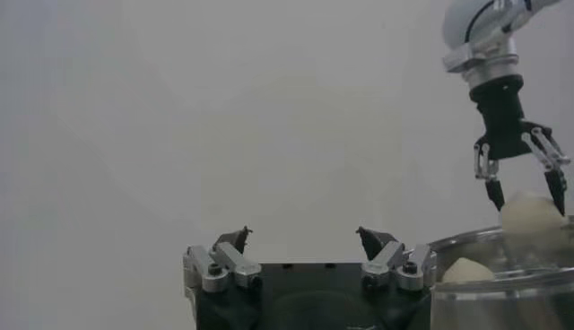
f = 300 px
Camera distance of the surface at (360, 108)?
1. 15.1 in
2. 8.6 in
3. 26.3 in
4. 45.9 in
3
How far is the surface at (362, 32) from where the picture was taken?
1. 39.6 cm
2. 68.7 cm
2
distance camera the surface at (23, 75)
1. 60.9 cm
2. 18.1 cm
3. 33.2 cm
1
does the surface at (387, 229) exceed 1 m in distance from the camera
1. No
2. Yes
1
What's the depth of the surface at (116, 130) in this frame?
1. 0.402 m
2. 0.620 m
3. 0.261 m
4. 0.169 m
2
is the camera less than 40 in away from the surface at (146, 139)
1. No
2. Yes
2
